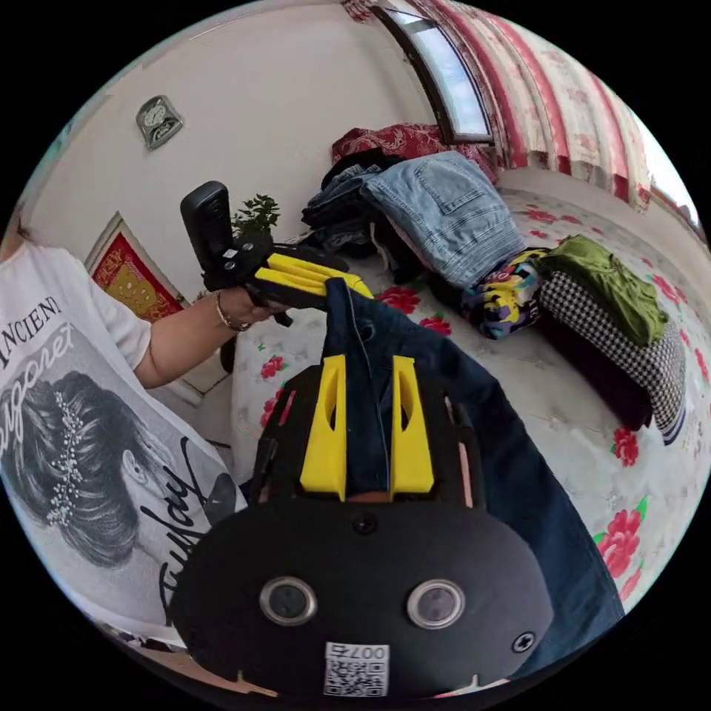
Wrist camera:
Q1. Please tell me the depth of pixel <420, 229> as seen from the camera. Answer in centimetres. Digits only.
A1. 42.3

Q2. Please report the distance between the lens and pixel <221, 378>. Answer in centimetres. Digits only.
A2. 239.1

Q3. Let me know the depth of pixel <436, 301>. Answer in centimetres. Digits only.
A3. 56.8

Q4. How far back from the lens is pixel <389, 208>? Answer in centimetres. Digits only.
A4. 43.0

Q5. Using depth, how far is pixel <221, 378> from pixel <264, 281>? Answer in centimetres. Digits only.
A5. 280.2

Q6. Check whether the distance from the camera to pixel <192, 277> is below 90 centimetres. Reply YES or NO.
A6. NO

